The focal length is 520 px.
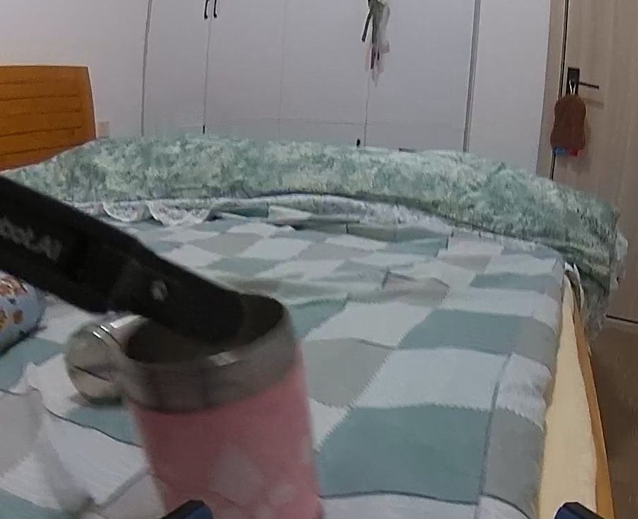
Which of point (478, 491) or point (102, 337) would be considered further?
point (102, 337)

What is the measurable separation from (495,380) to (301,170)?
0.85 metres

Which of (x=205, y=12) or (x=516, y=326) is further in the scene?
(x=205, y=12)

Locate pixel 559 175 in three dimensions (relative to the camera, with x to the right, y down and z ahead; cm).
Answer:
(95.8, -38.5, 197.4)

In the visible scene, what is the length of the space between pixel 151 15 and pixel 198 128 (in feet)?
2.59

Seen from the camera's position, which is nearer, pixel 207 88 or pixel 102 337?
pixel 102 337

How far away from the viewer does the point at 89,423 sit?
13.29 inches

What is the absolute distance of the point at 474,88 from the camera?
2049 millimetres

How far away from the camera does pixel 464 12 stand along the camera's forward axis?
2.00m

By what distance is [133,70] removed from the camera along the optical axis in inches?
104.30

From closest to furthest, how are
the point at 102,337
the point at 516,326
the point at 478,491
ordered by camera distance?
the point at 478,491
the point at 102,337
the point at 516,326

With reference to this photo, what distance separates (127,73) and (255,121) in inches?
32.79

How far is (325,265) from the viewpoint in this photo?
76.5 cm

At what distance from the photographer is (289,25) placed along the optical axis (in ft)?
7.63

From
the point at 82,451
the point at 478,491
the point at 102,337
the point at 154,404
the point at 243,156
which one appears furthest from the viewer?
the point at 243,156

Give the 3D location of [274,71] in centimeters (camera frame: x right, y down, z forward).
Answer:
(-23.1, -91.4, 240.4)

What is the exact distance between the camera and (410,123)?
2190mm

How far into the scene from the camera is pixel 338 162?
3.705 ft

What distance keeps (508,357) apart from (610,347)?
5.686 ft

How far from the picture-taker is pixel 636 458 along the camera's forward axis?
112.7 centimetres

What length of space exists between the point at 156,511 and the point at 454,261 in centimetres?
60.6

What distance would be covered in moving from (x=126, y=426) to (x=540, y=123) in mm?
2041

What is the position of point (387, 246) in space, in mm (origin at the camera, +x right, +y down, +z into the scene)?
(119, -24, 911)
